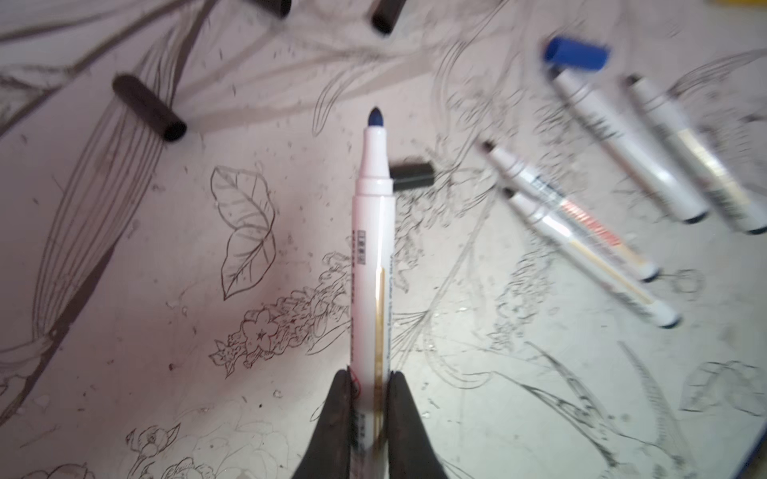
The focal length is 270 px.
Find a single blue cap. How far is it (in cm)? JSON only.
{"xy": [576, 52], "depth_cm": 16.3}
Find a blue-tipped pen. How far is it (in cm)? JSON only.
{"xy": [374, 232], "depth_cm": 7.9}
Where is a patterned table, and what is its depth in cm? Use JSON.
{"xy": [124, 331], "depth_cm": 13.7}
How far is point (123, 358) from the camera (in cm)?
13.6
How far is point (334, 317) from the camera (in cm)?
14.9
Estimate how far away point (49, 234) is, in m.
0.135
